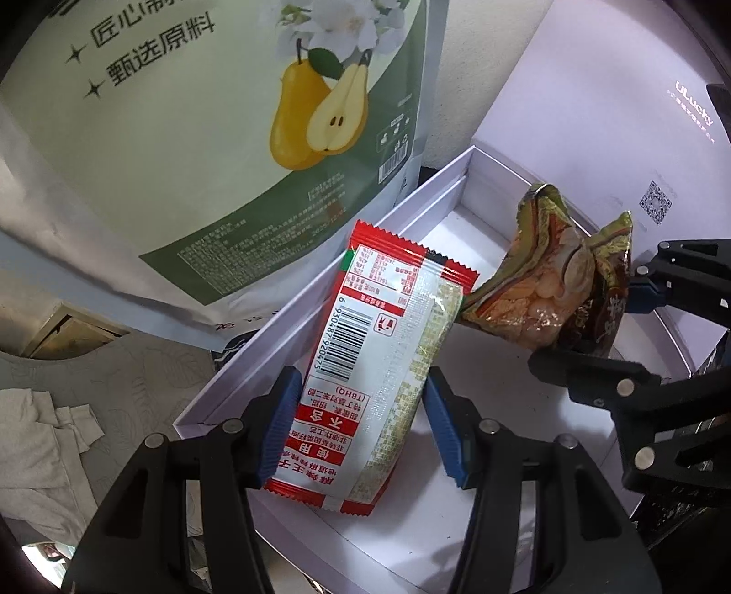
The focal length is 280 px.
[request] For my lab report, what is the width of the red-and-white snack packet at [397, 294]?
[1] 3 cm
[2] 2 cm
[3] 5 cm
[4] 1 cm
[reply] 3
[request] i need the depth for the red-and-white snack packet at [397, 294]
[1] 11 cm
[2] 17 cm
[3] 26 cm
[4] 8 cm
[reply] 1
